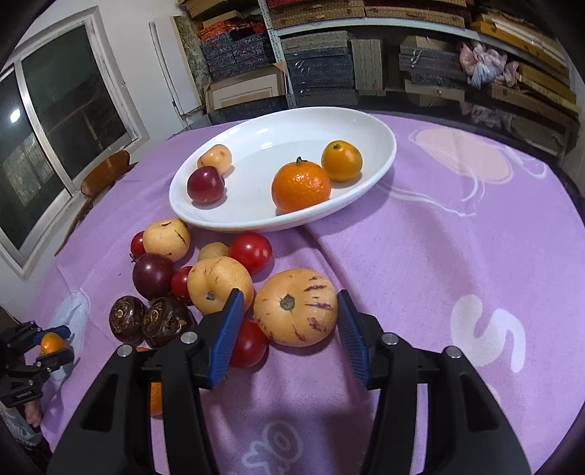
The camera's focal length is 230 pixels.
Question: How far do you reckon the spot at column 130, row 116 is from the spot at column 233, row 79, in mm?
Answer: It's about 730 mm.

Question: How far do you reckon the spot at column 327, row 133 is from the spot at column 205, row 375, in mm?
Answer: It's about 304 mm.

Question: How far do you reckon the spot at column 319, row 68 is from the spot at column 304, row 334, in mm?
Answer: It's about 1416 mm.

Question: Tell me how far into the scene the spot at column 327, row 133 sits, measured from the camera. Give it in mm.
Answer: Maybe 282 mm.

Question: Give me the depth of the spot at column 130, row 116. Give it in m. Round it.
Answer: Somewhere near 1.02 m.

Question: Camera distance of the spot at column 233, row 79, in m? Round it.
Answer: Approximately 1.18 m.

